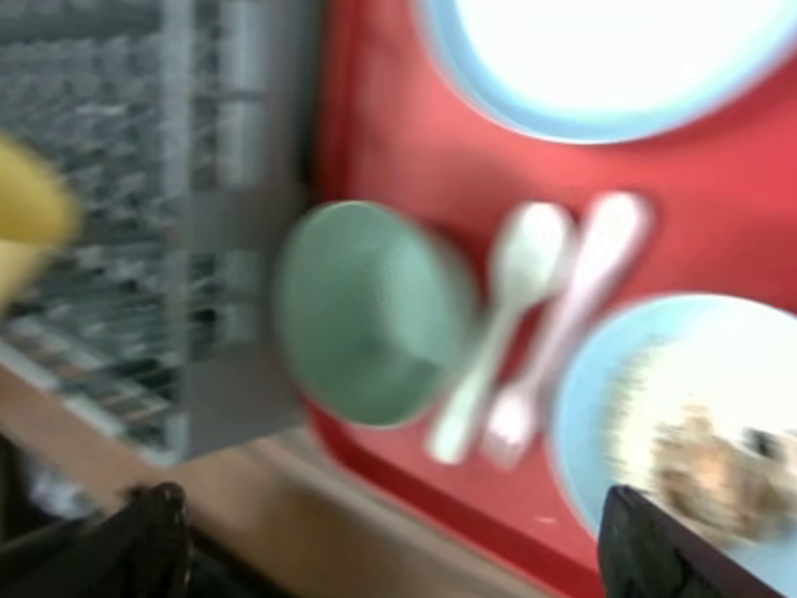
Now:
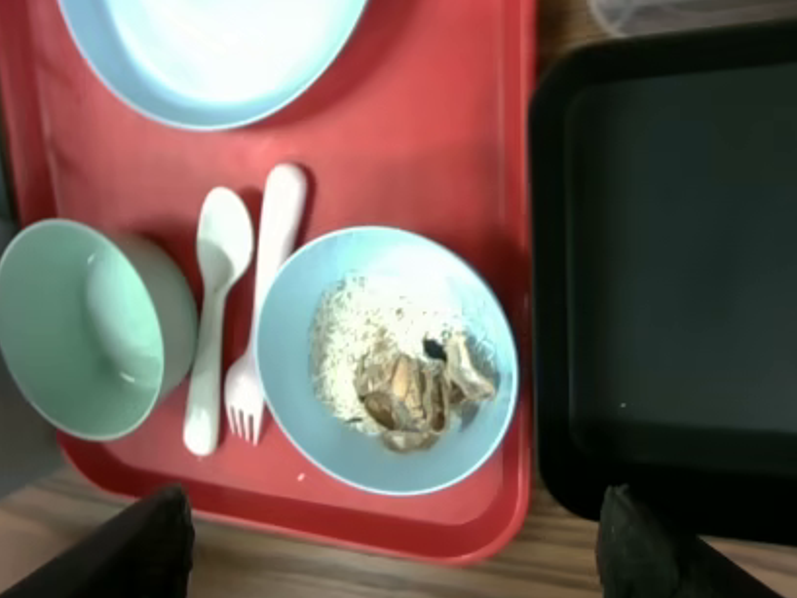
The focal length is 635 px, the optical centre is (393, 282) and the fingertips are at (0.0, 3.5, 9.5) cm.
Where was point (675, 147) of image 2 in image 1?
out of view
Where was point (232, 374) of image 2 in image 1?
[502, 396]
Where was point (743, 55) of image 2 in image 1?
out of view
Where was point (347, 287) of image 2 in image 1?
[666, 345]
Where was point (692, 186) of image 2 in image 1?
out of view
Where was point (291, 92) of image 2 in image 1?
[660, 120]
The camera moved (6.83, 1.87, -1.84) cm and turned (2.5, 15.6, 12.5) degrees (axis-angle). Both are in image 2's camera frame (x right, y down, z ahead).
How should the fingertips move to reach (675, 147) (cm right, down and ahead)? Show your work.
In image 1: out of view, so can't triangulate
Depth by eye ≈ 25.2 cm
Right of the camera = (x − centre x) × depth ÷ focal length = (675 − 393) × 25.2 ÷ 635 = 11.2 cm
Down from the camera = (y − centre y) × depth ÷ focal length = (147 − 282) × 25.2 ÷ 635 = -5.4 cm
Offset = (right, down, depth) − fingertips = (11.2, -5.4, 25.2) − (0.0, 3.5, 9.5) = (11.2, -8.9, 15.7) cm
Would closing now pinch that exact spot? no
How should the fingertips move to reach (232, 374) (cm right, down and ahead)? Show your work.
In image 1: (502, 396)
Lens distortion: small
Corrected for the turn = (502, 396) rotated by (-2.5, -15.6, -12.5) degrees = (354, 415)
Shift in x = 354 − 232 = 122 px
Pixels from centre = 354 − 393 = -39 px
Depth = (focal length × move right − pixels from centre × move ahead) ÷ shift = (635 × 6.83 − (-39) × (-1.84)) ÷ 122 = (4337.05 − 71.76) ÷ 122 = 4265.29 ÷ 122 = 35.0 cm
Right of the camera = (x − centre x) × depth ÷ focal length = (232 − 393) × 35.0 ÷ 635 = -8.9 cm
Down from the camera = (y − centre y) × depth ÷ focal length = (374 − 282) × 35.0 ÷ 635 = 5.1 cm
Offset = (right, down, depth) − fingertips = (-8.9, 5.1, 35.0) − (0.0, 3.5, 9.5) = (-8.9, 1.6, 25.5) cm
Would closing now pinch that exact spot? no
